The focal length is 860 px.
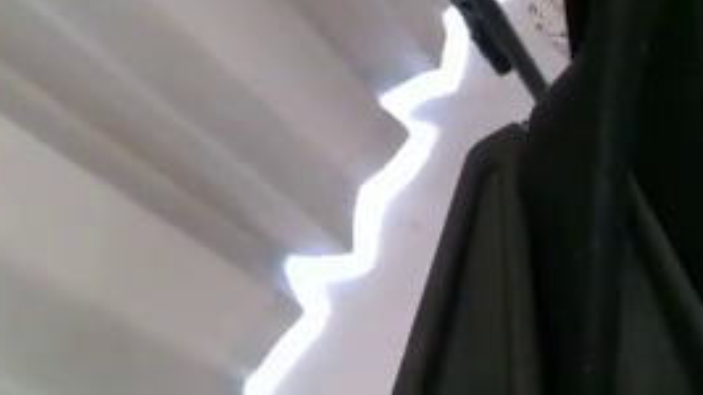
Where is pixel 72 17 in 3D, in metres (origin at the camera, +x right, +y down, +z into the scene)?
(-0.354, -0.234, 1.152)

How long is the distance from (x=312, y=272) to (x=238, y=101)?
13.02 inches

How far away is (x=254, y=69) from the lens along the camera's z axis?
1.354 metres

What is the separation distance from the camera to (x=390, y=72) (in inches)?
61.28

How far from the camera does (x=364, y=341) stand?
1401mm

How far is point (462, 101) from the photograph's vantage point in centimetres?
156.6

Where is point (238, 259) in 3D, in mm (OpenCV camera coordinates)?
(-172, 97, 1386)

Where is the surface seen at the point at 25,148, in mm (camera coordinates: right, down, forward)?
(-406, -62, 1137)

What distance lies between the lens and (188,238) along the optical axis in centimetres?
131.6

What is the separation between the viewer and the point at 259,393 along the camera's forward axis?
1.424 metres

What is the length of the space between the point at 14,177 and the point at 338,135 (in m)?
0.532

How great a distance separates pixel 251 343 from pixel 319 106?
40.2 centimetres

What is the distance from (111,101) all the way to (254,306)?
403 millimetres

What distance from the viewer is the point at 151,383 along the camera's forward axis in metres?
1.306

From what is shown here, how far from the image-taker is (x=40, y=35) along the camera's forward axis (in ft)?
3.700

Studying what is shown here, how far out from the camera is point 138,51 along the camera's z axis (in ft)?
4.013
